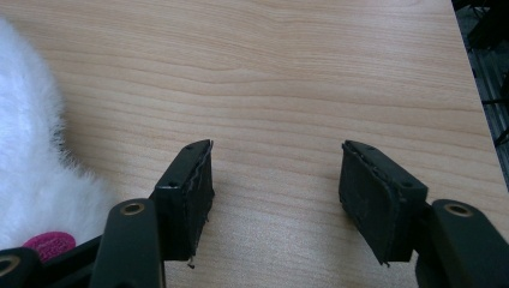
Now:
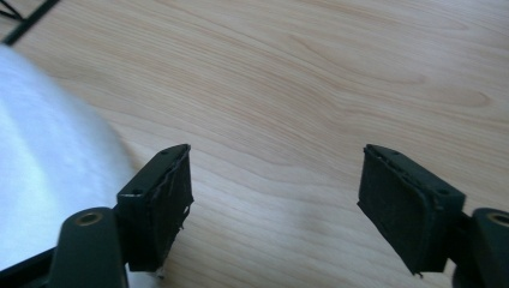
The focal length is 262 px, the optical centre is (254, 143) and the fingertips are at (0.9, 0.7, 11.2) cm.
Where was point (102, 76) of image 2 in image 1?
[30, 24]
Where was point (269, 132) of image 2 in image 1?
[208, 46]
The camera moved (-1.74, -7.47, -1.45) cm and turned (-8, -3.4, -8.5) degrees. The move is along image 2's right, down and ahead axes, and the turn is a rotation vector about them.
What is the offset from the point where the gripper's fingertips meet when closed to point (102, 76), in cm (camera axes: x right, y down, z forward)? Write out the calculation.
Match in image 1: (30, 24)
Lens distortion: small
Without the rotation = (30, 24) rotated by (8, 3.4, 8.5) degrees = (61, -49)
Disparity in y = -49 - 76 = -125 px
Pixels from centre = -49 - 143 = -192 px
Depth = (focal length · move down - pixels from centre · move ahead) / disparity = (262 · (-7.47) - (-192) · (-1.45)) / (-125) = (-1957.14 - 278.4) / (-125) = -2235.54 / (-125) = 17.9 cm
Right of the camera = (x - centre x) · depth / focal length = (102 - 254) · 17.9 / 262 = -10.4 cm
Down from the camera = (y - centre y) · depth / focal length = (76 - 143) · 17.9 / 262 = -4.6 cm
From the fingertips = (right, down, depth) - fingertips = (-10.4, -4.6, 17.9) - (0.9, 0.7, 11.2) = (-11.3, -5.3, 6.7) cm
Is that point where the fingertips would close? no
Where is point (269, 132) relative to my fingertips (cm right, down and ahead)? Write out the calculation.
Match in image 1: (208, 46)
Lens distortion: small
Without the rotation = (208, 46) rotated by (8, 3.4, 8.5) degrees = (240, -2)
Disparity in y = -2 - 132 = -134 px
Pixels from centre = -2 - 143 = -145 px
Depth = (focal length · move down - pixels from centre · move ahead) / disparity = (262 · (-7.47) - (-145) · (-1.45)) / (-134) = (-1957.14 - 210.25) / (-134) = -2167.39 / (-134) = 16.2 cm
Right of the camera = (x - centre x) · depth / focal length = (269 - 254) · 16.2 / 262 = 0.9 cm
Down from the camera = (y - centre y) · depth / focal length = (132 - 143) · 16.2 / 262 = -0.7 cm
From the fingertips = (right, down, depth) - fingertips = (0.9, -0.7, 16.2) - (0.9, 0.7, 11.2) = (0.0, -1.4, 5.0) cm
Is that point where the fingertips would close? no
